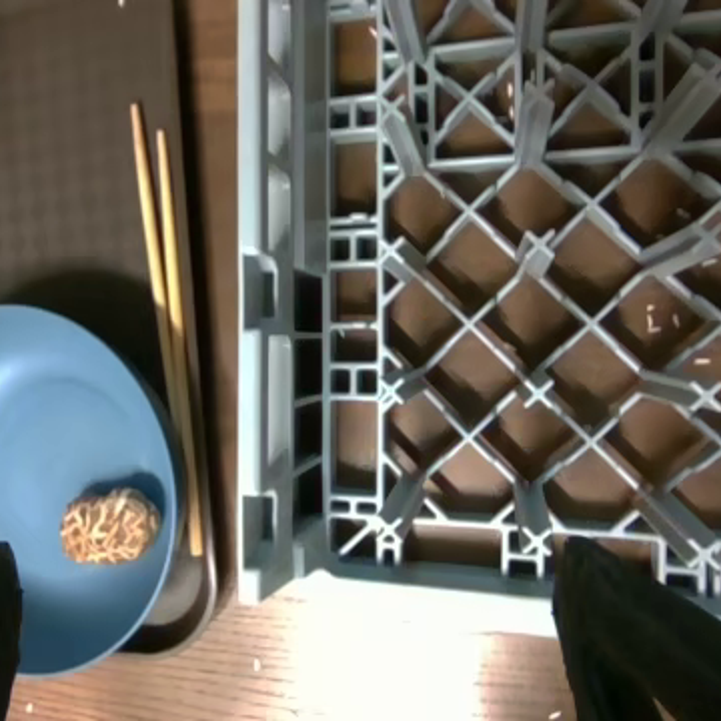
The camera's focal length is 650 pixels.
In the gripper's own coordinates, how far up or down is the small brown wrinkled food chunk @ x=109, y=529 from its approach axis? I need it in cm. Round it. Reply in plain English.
The gripper's vertical error to the small brown wrinkled food chunk @ x=109, y=529, expressed in its own frame, is 16 centimetres down.

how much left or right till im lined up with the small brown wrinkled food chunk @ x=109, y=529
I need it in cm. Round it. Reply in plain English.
The left-right offset of the small brown wrinkled food chunk @ x=109, y=529 with respect to the end effector is 10 centimetres to the left.

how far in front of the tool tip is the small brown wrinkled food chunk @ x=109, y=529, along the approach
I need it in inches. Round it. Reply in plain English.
For the fingertips to be even with the small brown wrinkled food chunk @ x=109, y=529, the arm must advance 8 inches.

